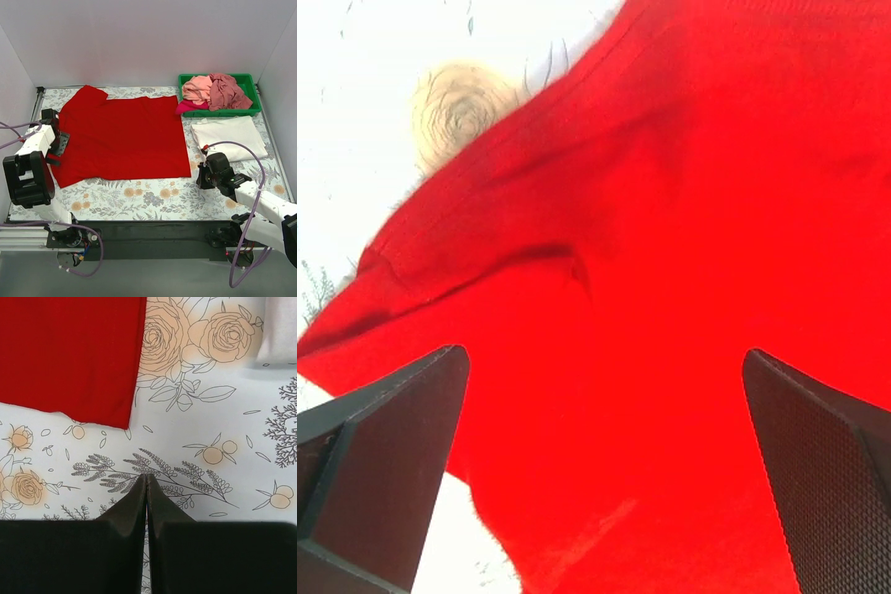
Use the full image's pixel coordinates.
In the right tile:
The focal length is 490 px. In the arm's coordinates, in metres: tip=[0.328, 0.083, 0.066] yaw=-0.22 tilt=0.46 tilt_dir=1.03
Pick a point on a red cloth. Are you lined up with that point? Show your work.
Red cloth: at (714, 247)
Where the gripper would land: (584, 297)
Offset right in the picture ~ 0.053 m
Offset up in the picture ~ 0.017 m
Picture right, in the arm's axes = (cos(yaw), sin(yaw)) = (cos(-0.22), sin(-0.22)) = (0.976, -0.218)
Picture up, in the arm's axes = (-sin(yaw), cos(yaw)) = (0.218, 0.976)
Move = offset right * picture right + offset up * picture up = 0.053 * (0.976, -0.218) + 0.017 * (0.218, 0.976) = (0.055, 0.005) m
Target = tip + move = (0.328, 0.083) + (0.055, 0.005) = (0.383, 0.088) m
Distance to move = sqrt(0.055**2 + 0.005**2) = 0.055 m
Lined up (within 0.02 m)? 0.055 >= 0.02, so no
